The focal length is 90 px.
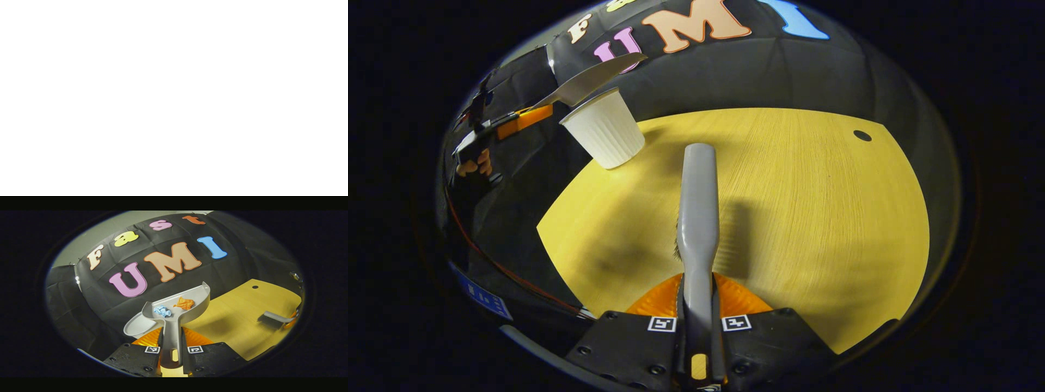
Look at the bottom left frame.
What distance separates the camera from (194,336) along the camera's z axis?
102 mm

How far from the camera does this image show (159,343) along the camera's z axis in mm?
87

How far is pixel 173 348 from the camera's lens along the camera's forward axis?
0.305 ft

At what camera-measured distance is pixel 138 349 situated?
6.4cm

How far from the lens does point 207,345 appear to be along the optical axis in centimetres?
6.9

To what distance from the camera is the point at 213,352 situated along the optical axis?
5.7cm

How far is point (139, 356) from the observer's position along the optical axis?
5.4 centimetres

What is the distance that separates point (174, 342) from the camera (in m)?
0.10

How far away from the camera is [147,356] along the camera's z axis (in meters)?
0.06
